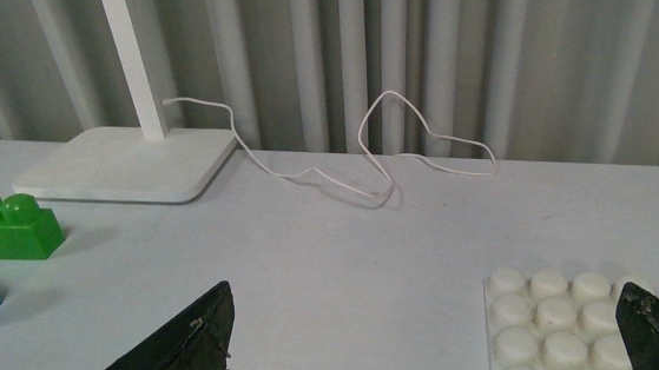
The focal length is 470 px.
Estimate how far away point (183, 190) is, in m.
0.486
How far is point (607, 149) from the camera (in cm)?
57.8
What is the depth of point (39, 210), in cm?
41.1
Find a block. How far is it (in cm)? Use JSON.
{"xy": [30, 229], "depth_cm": 39.8}
